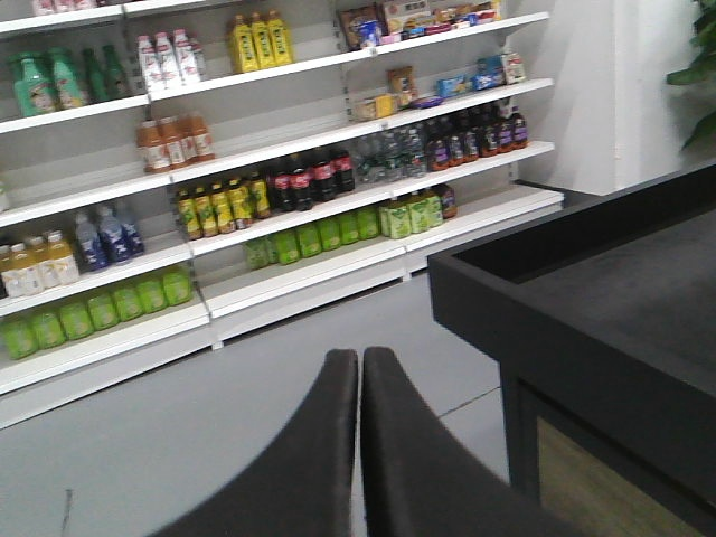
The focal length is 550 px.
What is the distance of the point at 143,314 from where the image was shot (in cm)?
229.0

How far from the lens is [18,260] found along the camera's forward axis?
1957mm

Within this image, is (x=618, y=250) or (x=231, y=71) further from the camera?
(x=231, y=71)

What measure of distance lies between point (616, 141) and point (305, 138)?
1397mm

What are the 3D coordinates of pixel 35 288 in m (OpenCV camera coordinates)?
(-1.149, 0.127, 1.996)

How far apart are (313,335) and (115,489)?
34.54 inches

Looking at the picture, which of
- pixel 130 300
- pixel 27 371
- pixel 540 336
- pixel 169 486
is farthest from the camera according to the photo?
pixel 130 300

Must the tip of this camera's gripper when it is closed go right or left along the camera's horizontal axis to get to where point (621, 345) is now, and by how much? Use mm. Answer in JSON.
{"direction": "right", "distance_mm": 233}

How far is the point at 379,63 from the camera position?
8.590ft

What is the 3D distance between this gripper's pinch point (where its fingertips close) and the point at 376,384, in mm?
23

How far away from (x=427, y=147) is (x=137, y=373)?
156.9 cm

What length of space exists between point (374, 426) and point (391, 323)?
6.892 feet

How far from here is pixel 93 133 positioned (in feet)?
7.245

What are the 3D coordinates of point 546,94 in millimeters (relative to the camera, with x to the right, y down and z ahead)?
(956, -798, 2801)

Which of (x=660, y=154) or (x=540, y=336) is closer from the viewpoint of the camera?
(x=540, y=336)

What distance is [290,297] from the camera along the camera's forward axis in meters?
2.320

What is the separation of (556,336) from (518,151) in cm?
223.6

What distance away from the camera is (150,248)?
7.484 feet

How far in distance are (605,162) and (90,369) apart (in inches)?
94.04

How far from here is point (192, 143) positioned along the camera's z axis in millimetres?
2227

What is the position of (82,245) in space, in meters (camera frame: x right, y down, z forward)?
(-1.018, -0.026, 2.068)

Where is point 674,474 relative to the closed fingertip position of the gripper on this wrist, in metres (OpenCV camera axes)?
(0.270, 0.160, 0.355)

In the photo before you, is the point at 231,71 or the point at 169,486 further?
the point at 231,71

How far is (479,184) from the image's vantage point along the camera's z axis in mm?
2991

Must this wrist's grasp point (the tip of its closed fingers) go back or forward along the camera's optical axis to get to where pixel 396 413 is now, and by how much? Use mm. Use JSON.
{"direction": "back", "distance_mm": 32}

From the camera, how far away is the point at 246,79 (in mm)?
2124

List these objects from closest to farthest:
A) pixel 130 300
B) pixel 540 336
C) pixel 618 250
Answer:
1. pixel 540 336
2. pixel 618 250
3. pixel 130 300
